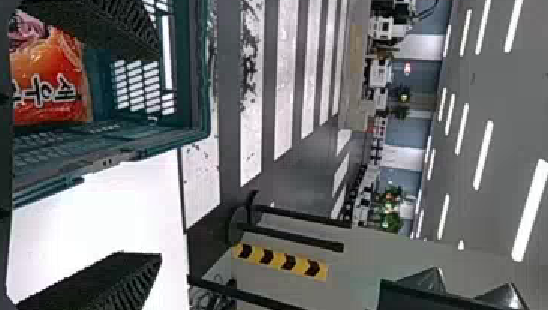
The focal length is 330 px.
depth diff point [387, 65] - the orange bag @ [50, 83] (feet): 27
point [475, 235] distance from lens (feet): 18
point [345, 126] camera distance (feet): 22
sensor-to-point [243, 135] distance (feet): 8
point [98, 168] vs point [539, 163] nearer: point [98, 168]
depth at point [93, 155] (feet): 1
